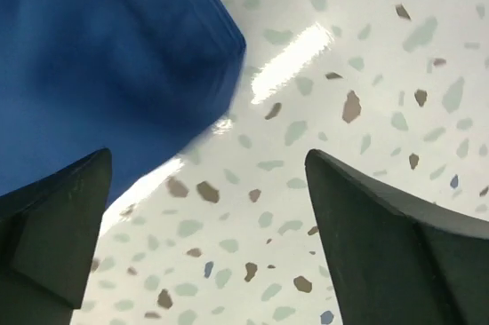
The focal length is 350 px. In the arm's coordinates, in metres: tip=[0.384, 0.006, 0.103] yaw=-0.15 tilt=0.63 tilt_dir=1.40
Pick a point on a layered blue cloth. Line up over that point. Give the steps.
Layered blue cloth: at (76, 36)
Where the gripper would land: (207, 112)
Offset right in the picture ≈ -0.079 m
Offset up in the picture ≈ 0.050 m
Picture right, in the arm's axes = (cos(yaw), sin(yaw)) = (cos(-0.15), sin(-0.15)) = (0.989, -0.149)
Picture up, in the arm's axes = (-sin(yaw), cos(yaw)) = (0.149, 0.989)
Move = offset right × picture right + offset up × picture up = -0.079 × (0.989, -0.149) + 0.050 × (0.149, 0.989) = (-0.071, 0.061) m
New position = tip + move = (0.384, 0.006) + (-0.071, 0.061) = (0.313, 0.067) m
Distance to move = √((-0.071)² + 0.061²) = 0.094 m
Already lined up (within 0.02 m)? 0.094 ≥ 0.02, so no
